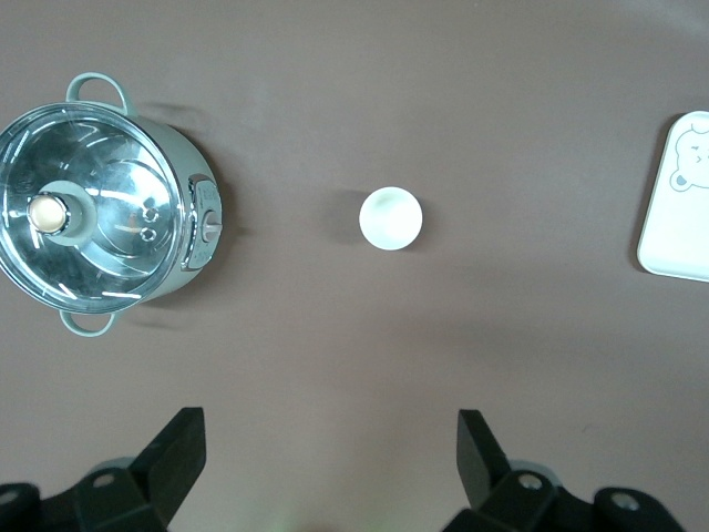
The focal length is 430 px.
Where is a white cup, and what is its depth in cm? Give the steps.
Pixel: (390, 215)
Endpoints: (359, 218), (421, 218)
Size in the image = 421 - 359 = 62 px
Physical size ≈ 7.9 cm
Depth = focal length * physical size / size in the image = 430 * 7.9 / 62 = 54.8 cm
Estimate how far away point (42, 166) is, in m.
0.50
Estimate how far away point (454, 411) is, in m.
0.66
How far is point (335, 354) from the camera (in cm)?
64.9
